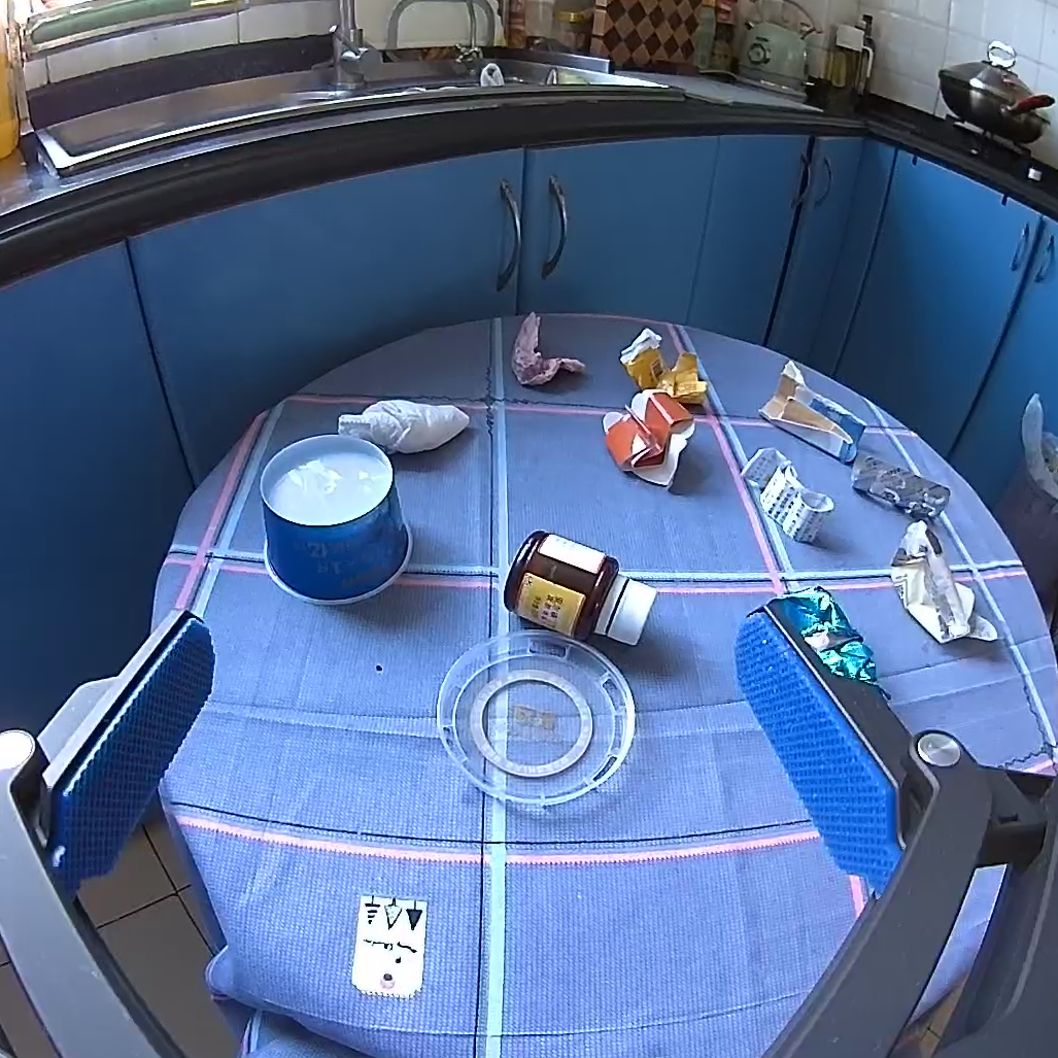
Operator: How far is the blue paper cup from me, looking through this camera (cm)?
Robot: 30.0cm
Operator: will need to grip the blue paper cup, how wide is it
Measure in cm.
Robot: 7.0cm
Operator: Work out how far the white tissue seen at x=403, y=427 is from the camera's viewpoint. Measure in cm.
Robot: 40.1cm
